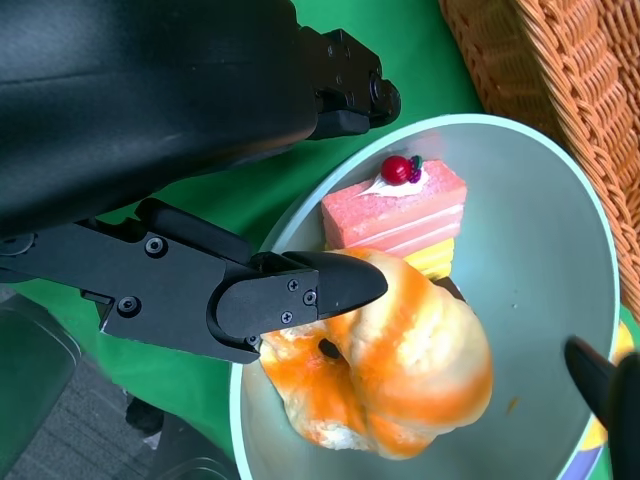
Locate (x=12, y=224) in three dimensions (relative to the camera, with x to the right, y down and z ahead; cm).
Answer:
(-5.0, -0.3, 6.1)

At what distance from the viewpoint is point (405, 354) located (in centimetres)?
14.3

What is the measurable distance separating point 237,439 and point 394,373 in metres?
0.059

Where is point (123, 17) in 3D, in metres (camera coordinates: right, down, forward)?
(-0.033, -0.036, 0.062)

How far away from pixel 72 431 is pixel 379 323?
0.826 meters

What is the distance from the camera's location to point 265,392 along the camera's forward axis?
18.1 centimetres

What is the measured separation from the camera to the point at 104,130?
61mm

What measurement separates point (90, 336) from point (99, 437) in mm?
720

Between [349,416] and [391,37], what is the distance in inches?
8.17

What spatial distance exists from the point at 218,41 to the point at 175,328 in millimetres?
66

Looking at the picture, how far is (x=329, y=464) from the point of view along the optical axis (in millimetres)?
195

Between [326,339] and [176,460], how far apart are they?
0.322 metres

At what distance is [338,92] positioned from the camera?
13.7 cm

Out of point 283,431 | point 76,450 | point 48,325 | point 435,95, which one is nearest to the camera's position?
point 283,431

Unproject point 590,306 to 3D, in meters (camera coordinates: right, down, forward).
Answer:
(0.142, 0.035, 0.209)

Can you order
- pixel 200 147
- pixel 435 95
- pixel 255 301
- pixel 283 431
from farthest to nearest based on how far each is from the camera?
1. pixel 435 95
2. pixel 283 431
3. pixel 255 301
4. pixel 200 147

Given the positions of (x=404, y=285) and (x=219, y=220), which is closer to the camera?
(x=404, y=285)

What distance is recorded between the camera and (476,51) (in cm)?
23.7

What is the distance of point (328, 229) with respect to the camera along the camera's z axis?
183 millimetres

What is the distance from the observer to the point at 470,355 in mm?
152

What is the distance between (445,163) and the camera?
186mm

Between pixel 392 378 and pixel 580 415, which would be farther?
pixel 580 415
